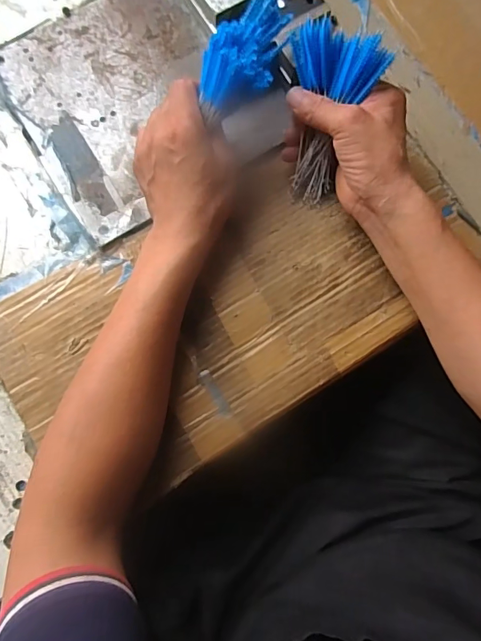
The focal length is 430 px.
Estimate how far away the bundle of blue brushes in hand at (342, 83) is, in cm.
37.4
